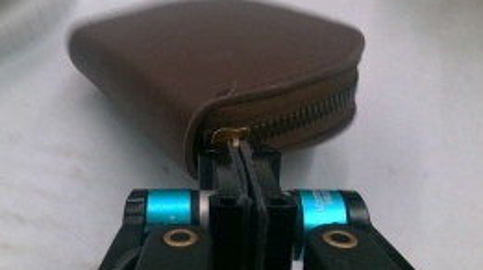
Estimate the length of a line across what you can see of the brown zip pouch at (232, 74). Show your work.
True span ~ 9.5 cm
Endpoints: (118, 105), (363, 40)
Span in the image = sqrt((363 - 118)**2 + (105 - 40)**2) = 253 px
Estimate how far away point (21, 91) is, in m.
0.19
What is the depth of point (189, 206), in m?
0.09
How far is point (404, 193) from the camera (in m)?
0.16
